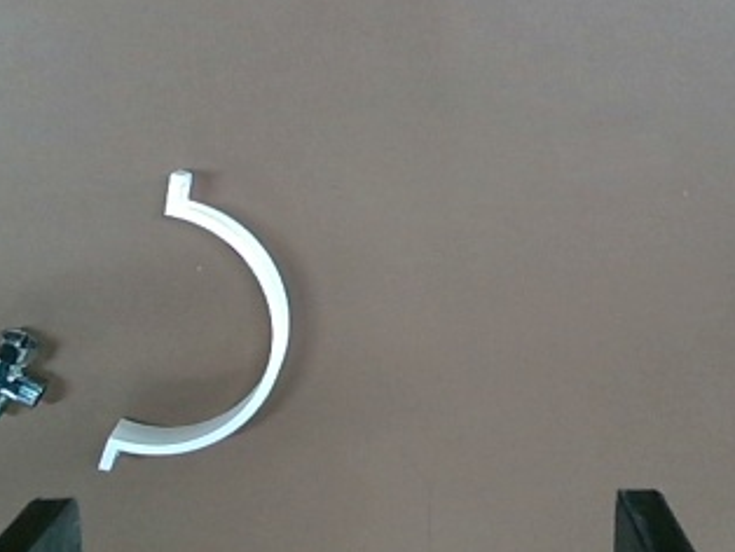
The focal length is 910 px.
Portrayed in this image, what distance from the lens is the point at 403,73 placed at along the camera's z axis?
0.54 m

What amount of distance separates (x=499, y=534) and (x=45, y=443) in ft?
0.98

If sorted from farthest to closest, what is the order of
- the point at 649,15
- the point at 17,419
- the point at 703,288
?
the point at 17,419 > the point at 703,288 > the point at 649,15

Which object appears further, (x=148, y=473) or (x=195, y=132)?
(x=148, y=473)

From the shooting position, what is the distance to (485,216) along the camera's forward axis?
1.838 ft

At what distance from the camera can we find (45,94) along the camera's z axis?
555 millimetres

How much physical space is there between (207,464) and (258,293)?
0.390 ft

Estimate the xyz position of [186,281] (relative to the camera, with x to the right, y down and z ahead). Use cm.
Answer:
(-11.3, 0.2, 57.9)

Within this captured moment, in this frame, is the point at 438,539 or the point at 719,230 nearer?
the point at 719,230

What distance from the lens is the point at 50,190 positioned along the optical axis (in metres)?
0.57

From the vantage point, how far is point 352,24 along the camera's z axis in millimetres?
536

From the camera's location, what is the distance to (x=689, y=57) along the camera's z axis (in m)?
0.53

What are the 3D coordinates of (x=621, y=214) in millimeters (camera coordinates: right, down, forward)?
(158, -39, 556)

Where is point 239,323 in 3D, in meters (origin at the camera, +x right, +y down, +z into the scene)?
(-0.080, 0.029, 0.583)

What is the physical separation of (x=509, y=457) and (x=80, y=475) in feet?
0.91

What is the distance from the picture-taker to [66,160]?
0.56 meters

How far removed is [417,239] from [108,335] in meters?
0.20

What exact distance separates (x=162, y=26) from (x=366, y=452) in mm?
297

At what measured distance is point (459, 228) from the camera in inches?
22.15

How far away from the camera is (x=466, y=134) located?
1.801ft

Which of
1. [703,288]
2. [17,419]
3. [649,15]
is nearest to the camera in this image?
[649,15]

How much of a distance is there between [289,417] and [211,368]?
58 millimetres

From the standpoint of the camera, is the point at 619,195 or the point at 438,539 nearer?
the point at 619,195
